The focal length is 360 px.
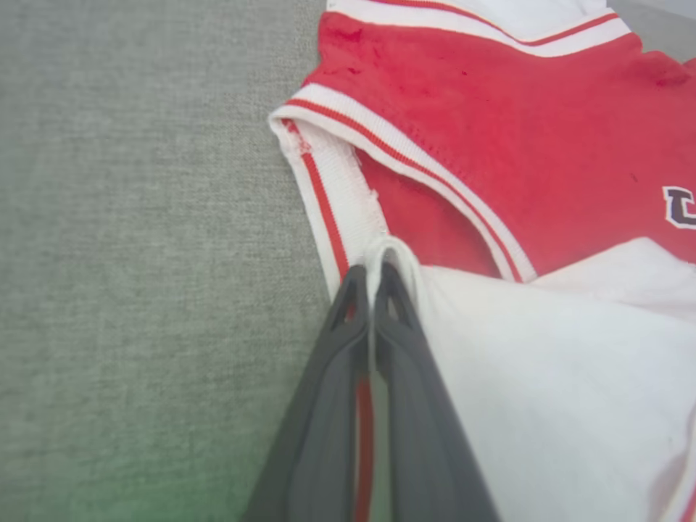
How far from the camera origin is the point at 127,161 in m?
0.113

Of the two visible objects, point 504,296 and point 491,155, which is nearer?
point 504,296

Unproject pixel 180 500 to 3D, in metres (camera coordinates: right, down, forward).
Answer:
(-0.037, 0.054, 0.083)

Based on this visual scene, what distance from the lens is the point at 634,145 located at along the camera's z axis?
15.1 centimetres

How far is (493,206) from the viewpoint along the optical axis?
4.84 inches

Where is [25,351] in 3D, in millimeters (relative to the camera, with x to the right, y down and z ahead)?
(-77, 22, 90)

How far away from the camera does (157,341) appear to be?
3.72 inches

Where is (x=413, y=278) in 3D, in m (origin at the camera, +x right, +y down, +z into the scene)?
(0.019, 0.005, 0.099)

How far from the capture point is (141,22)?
141 millimetres

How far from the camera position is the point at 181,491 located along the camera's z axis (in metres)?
0.083

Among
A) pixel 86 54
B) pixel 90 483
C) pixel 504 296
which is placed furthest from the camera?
pixel 86 54

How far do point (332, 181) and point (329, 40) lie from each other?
7.0cm

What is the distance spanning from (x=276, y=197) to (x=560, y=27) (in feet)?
0.569

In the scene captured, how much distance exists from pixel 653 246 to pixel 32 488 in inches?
7.97

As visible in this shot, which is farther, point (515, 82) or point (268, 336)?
point (515, 82)

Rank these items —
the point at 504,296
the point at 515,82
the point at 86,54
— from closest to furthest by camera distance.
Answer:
1. the point at 504,296
2. the point at 86,54
3. the point at 515,82

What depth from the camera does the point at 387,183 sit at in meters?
0.122

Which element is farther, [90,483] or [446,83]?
[446,83]

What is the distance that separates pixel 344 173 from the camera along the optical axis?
0.121 meters

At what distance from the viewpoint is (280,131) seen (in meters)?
0.124

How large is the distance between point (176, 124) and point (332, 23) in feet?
0.249

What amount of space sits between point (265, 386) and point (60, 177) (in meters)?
0.086

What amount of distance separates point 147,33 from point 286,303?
0.122 meters
